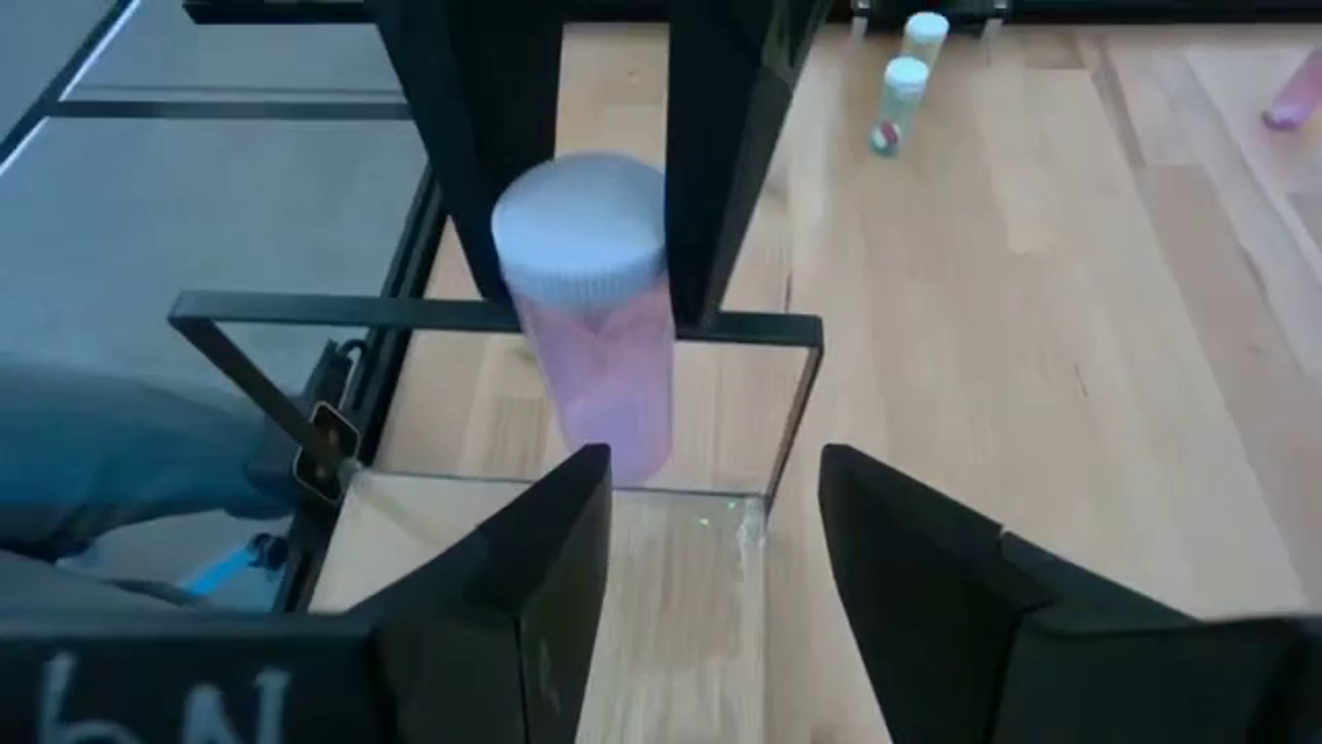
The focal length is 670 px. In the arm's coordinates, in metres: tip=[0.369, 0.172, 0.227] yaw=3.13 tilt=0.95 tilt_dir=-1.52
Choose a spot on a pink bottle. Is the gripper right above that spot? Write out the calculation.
Pink bottle: pixel (581, 209)
Going straight down, the gripper lands at: (720, 679)
Error right in the image ~ -0.018 m
Error up in the image ~ 0.026 m
Image right, in the arm's axes = (cos(yaw), sin(yaw)) = (cos(3.13), sin(3.13)) = (-1.000, 0.012)
Image up, in the arm's axes = (-sin(yaw), cos(yaw)) = (-0.012, -1.000)
Move = error right * image right + error up * image up = -0.018 * (-1.000, 0.012) + 0.026 * (-0.012, -1.000) = (0.018, -0.026) m
New position = tip + move = (0.369, 0.172) + (0.018, -0.026) = (0.387, 0.146) m
Distance to move = sqrt(0.018**2 + (-0.026)**2) = 0.032 m
Lined up (within 0.02 m)? 0.032 >= 0.02, so no
